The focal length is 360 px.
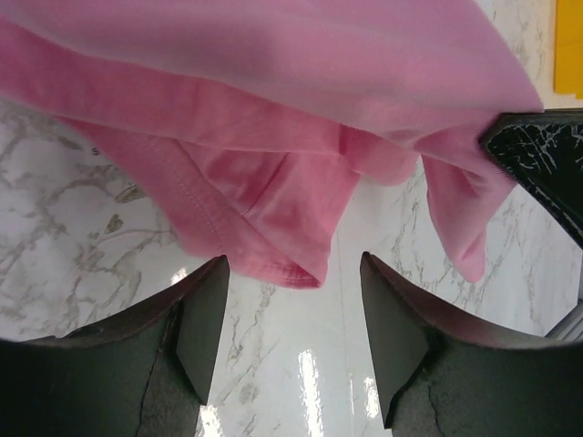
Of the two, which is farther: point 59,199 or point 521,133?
point 59,199

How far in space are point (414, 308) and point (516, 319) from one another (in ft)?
1.426

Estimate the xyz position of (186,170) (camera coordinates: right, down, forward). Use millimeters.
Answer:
(-51, -23, 167)

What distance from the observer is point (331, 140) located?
0.206 meters

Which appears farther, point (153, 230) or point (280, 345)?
point (280, 345)

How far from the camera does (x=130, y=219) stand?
159 millimetres

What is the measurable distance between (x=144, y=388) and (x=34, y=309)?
10.4 cm

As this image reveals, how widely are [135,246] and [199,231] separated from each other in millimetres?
30

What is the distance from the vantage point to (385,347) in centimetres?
10.9

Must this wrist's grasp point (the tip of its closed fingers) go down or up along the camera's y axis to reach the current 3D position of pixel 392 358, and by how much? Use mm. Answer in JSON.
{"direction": "down", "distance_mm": 21}

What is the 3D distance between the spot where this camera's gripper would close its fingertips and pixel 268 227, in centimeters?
4.7

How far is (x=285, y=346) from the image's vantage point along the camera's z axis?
8.77 inches

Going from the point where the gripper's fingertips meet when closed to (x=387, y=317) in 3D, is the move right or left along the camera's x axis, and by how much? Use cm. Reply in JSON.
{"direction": "right", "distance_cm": 2.9}

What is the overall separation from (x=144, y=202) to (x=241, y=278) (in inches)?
2.61

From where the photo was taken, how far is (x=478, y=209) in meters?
0.130

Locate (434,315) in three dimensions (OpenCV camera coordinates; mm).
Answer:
(33, 23, 85)

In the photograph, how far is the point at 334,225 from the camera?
22.8 cm

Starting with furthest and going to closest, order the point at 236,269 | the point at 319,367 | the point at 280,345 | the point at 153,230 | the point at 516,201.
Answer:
the point at 516,201, the point at 319,367, the point at 280,345, the point at 236,269, the point at 153,230

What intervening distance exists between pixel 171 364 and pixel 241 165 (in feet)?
0.379

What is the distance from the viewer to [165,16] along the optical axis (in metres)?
0.084

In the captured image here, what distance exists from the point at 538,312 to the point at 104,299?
532 mm

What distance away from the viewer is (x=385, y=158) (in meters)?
0.208

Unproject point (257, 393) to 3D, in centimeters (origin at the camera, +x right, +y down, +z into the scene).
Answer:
(-2.4, 10.5, 21.5)

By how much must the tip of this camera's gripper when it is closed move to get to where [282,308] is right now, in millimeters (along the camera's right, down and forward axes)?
(-7, 35, 68)

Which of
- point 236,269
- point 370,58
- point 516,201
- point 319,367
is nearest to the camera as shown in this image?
point 370,58

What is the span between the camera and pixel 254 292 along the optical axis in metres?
0.203

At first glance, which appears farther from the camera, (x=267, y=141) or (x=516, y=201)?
(x=516, y=201)
